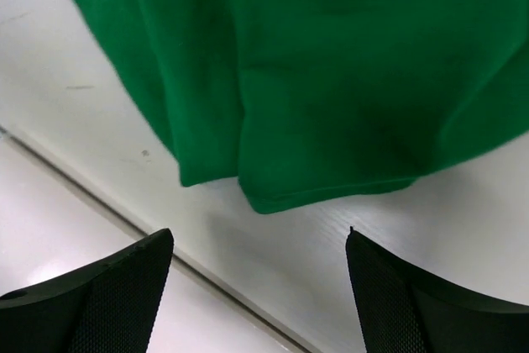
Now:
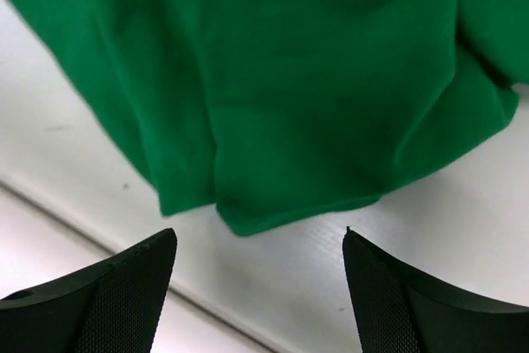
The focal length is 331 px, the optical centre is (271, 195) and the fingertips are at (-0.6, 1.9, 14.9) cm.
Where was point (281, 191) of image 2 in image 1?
[307, 166]
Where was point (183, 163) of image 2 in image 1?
[207, 130]
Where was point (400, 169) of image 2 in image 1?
[445, 149]
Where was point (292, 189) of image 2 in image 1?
[319, 165]
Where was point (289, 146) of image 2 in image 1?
[319, 119]
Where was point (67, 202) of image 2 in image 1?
[85, 166]
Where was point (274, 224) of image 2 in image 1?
[297, 204]
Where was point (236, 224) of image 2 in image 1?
[257, 201]
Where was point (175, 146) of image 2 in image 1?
[199, 111]
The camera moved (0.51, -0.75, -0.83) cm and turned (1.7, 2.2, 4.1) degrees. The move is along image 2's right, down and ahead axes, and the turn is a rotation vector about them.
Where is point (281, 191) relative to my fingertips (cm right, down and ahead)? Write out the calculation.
Match in image 1: (307, 166)
Lens distortion: small
Corrected for the turn = (307, 166) rotated by (-1.7, -2.2, -4.1) degrees = (292, 174)
Shift in y = 174 - 191 = -17 px
Pixels from centre = 174 - 195 = -21 px
Depth = (focal length * move down - pixels from centre * move ahead) / shift = (331 * (-0.75) - (-21) * (-0.83)) / (-17) = (-248.25 - 17.43) / (-17) = -265.68 / (-17) = 15.6 cm
Right of the camera = (x - centre x) * depth / focal length = (281 - 271) * 15.6 / 331 = 0.5 cm
Down from the camera = (y - centre y) * depth / focal length = (191 - 195) * 15.6 / 331 = -0.2 cm
From the fingertips = (right, down, depth) - fingertips = (0.5, -0.2, 15.6) - (-0.6, 1.9, 14.9) = (1.1, -2.1, 0.7) cm
Between the fingers? no
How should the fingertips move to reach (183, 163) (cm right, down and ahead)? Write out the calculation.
Match in image 1: (207, 130)
Lens distortion: small
Corrected for the turn = (207, 130) rotated by (-1.7, -2.2, -4.1) degrees = (190, 145)
Shift in y = 145 - 163 = -18 px
Pixels from centre = 145 - 195 = -50 px
Depth = (focal length * move down - pixels from centre * move ahead) / shift = (331 * (-0.75) - (-50) * (-0.83)) / (-18) = (-248.25 - 41.5) / (-18) = -289.75 / (-18) = 16.1 cm
Right of the camera = (x - centre x) * depth / focal length = (183 - 271) * 16.1 / 331 = -4.3 cm
Down from the camera = (y - centre y) * depth / focal length = (163 - 195) * 16.1 / 331 = -1.6 cm
From the fingertips = (right, down, depth) - fingertips = (-4.3, -1.6, 16.1) - (-0.6, 1.9, 14.9) = (-3.7, -3.5, 1.2) cm
Between the fingers? no
